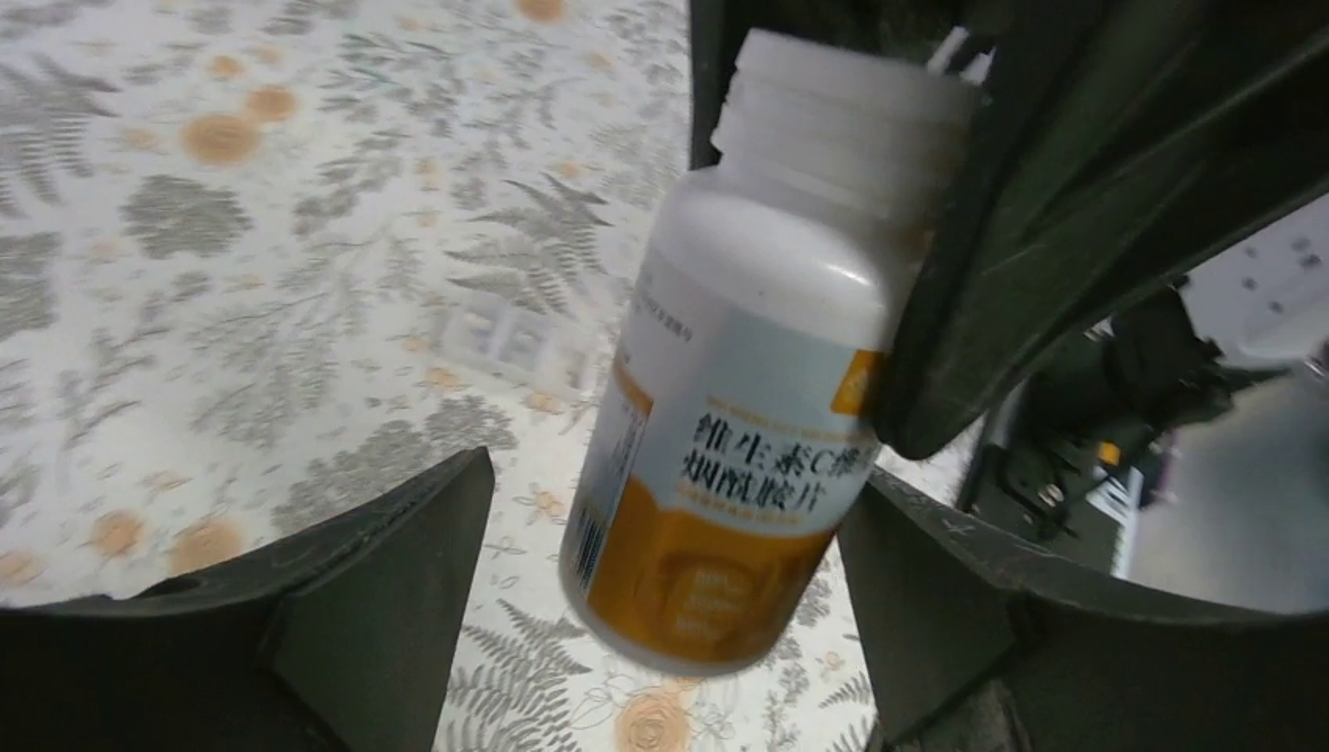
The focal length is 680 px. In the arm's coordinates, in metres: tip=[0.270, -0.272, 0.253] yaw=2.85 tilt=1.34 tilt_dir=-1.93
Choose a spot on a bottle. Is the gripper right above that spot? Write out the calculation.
Bottle: at (731, 453)
Going straight down, the gripper lands at: (657, 467)
Offset right in the picture ≈ -0.004 m
Offset up in the picture ≈ -0.015 m, after correcting for the viewing angle (in raw pixels, the point is above the landing spot)
Picture right, in the arm's axes = (cos(yaw), sin(yaw)) = (cos(2.85), sin(2.85)) = (-0.958, 0.287)
Picture up, in the arm's axes = (-sin(yaw), cos(yaw)) = (-0.287, -0.958)
Move = offset right × picture right + offset up × picture up = -0.004 × (-0.958, 0.287) + (-0.015) × (-0.287, -0.958) = (0.008, 0.013) m
New position = tip + move = (0.270, -0.272) + (0.008, 0.013) = (0.278, -0.259) m
Length of the move = √(0.008² + 0.013²) = 0.015 m
Lined up (within 0.02 m)? 0.015 < 0.02, so yes
